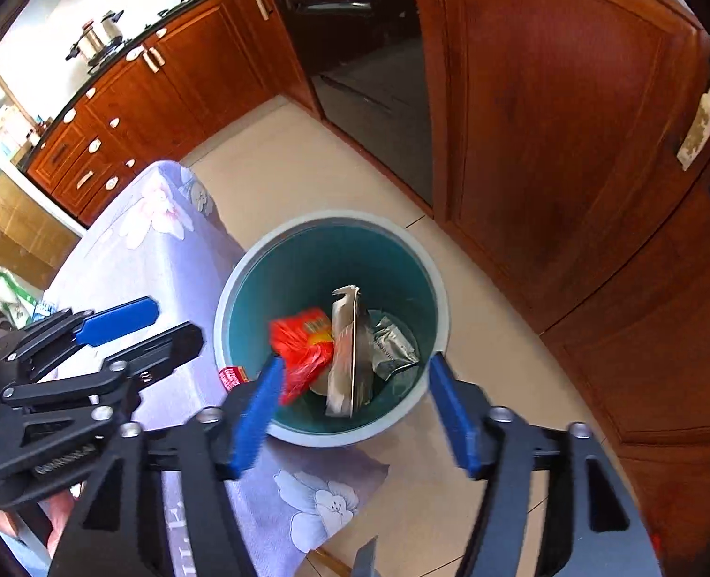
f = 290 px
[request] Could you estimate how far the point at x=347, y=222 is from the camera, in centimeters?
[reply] 29.3 centimeters.
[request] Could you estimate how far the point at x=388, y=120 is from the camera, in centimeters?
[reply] 55.3 centimeters.
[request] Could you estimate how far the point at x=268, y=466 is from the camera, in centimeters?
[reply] 21.7 centimeters.
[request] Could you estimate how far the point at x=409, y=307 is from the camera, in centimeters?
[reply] 38.1 centimeters.
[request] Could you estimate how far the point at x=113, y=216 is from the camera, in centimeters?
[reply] 36.2 centimeters.
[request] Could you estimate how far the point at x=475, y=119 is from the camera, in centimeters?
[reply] 32.6 centimeters.
